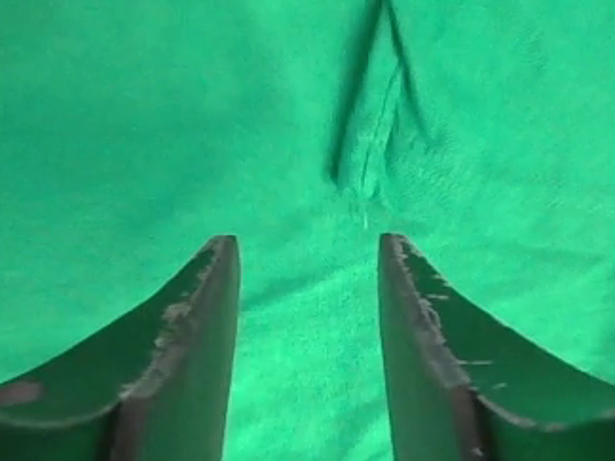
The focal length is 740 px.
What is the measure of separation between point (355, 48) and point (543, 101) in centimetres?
6.5

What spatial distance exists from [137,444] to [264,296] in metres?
0.153

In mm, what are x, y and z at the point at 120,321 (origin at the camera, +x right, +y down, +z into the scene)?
(-25, 12, 102)

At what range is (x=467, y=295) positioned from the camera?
24.3cm

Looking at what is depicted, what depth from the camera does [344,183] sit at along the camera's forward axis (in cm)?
21.8

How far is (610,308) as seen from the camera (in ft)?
0.853

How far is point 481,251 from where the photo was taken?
23.9cm

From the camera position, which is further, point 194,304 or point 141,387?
point 194,304

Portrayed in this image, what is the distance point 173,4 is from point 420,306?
0.388 feet

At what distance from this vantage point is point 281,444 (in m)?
0.238

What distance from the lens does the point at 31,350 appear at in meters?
0.205

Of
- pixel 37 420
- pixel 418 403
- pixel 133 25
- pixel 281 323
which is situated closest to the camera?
pixel 37 420

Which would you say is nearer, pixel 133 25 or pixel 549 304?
pixel 133 25

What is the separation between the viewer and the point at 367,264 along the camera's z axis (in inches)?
9.01

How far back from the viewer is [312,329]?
0.755ft

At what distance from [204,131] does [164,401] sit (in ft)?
0.427

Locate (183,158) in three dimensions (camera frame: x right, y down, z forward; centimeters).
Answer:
(-3.4, -2.0, 20.3)

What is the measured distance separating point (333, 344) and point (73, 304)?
78 millimetres

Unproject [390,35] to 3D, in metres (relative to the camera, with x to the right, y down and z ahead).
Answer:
(0.024, -0.056, 0.208)

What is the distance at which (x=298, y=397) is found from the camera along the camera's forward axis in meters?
0.236

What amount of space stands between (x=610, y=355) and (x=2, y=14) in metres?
0.223

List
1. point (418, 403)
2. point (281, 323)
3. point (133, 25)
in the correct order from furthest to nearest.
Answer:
point (281, 323), point (133, 25), point (418, 403)
